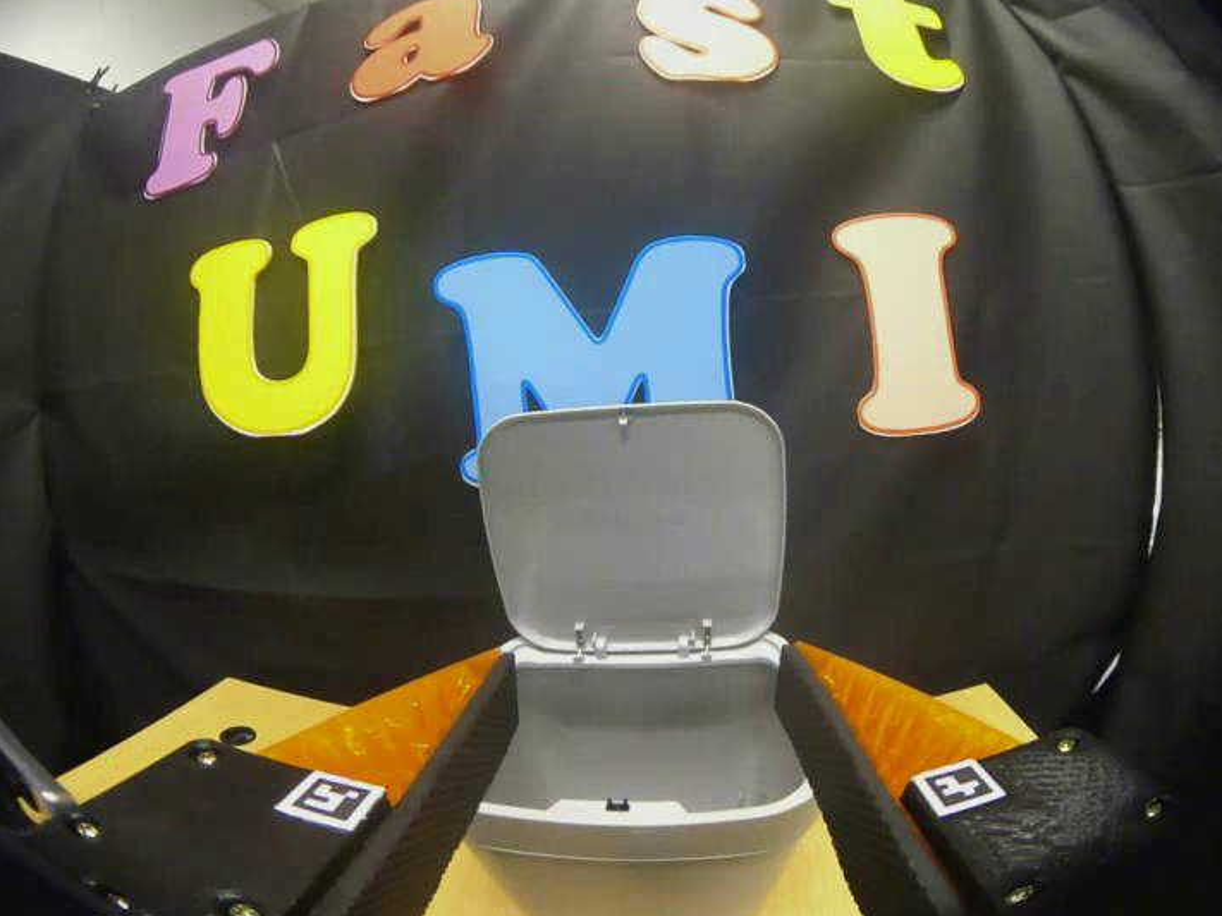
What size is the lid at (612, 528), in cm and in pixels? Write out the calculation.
Actual span ≈ 19.0 cm
Edges: (487, 533), (783, 522)
Apparent span = √((783 - 487)² + (533 - 522)²) = 296 px
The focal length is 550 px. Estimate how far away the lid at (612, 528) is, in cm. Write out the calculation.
Distance from the camera = focal length · actual span / apparent span = 550 · 19.0 / 296 = 35.3 cm
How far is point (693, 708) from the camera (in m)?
0.344
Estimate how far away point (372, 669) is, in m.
0.600
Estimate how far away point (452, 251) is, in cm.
57.4
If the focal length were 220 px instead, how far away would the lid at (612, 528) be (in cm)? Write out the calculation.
Distance from the camera = focal length · actual span / apparent span = 220 · 19.0 / 296 = 14.1 cm
